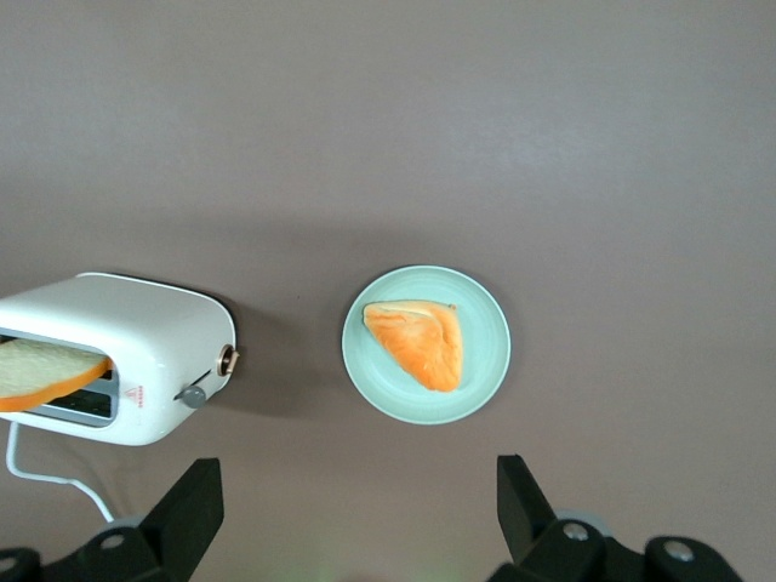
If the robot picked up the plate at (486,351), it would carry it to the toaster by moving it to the left in the frame.
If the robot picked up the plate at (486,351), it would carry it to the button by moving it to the left in the frame.
